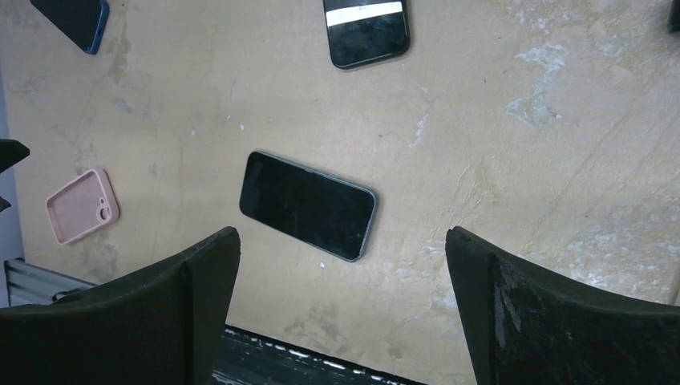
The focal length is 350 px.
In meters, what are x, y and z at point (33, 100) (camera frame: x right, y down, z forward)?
(-0.470, -0.147, 0.516)

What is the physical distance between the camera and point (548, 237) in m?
0.262

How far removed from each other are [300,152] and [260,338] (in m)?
0.217

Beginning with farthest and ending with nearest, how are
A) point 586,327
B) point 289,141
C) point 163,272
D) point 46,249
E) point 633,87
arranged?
point 46,249
point 289,141
point 633,87
point 163,272
point 586,327

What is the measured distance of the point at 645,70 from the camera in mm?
225

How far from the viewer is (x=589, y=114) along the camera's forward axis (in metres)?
0.241

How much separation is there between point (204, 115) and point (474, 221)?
0.300 metres

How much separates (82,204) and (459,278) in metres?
0.565

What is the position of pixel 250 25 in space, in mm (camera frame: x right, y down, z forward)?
(-95, -172, 343)

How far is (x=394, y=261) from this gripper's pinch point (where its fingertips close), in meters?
0.177

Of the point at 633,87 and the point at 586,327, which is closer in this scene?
the point at 586,327

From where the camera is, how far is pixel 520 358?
0.285 feet

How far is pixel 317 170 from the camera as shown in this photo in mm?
334

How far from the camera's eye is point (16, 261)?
605mm

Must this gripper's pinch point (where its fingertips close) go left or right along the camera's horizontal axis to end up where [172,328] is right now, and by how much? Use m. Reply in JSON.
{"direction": "left", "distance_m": 0.044}

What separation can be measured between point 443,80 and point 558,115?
0.088 metres

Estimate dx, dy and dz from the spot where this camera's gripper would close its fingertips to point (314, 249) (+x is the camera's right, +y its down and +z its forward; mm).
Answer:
(-30, 36, 199)

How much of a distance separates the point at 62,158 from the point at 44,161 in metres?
0.051

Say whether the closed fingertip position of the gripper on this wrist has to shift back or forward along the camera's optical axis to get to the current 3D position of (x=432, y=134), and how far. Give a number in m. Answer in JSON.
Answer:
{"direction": "forward", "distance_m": 0.137}

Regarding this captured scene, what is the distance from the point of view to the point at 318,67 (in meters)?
0.320

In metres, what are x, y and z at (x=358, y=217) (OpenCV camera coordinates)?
(0.011, 0.017, 0.315)

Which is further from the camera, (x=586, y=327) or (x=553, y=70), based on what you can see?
(x=553, y=70)

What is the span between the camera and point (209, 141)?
0.385m

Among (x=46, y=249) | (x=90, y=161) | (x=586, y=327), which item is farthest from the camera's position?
(x=46, y=249)

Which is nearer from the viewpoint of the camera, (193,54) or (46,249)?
(193,54)

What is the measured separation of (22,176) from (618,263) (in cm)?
79.0

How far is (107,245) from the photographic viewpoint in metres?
0.489
